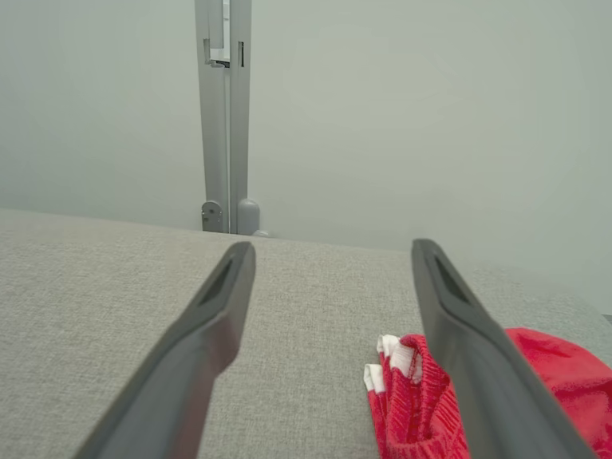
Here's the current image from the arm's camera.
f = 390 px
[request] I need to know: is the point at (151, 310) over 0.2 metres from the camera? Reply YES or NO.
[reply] YES
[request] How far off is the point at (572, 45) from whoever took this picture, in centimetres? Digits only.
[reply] 55.3
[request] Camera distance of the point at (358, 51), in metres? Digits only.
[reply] 0.576
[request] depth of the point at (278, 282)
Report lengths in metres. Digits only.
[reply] 0.342
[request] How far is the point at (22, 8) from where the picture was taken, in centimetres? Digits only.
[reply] 55.5
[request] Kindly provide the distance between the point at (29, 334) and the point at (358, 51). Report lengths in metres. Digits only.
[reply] 0.527
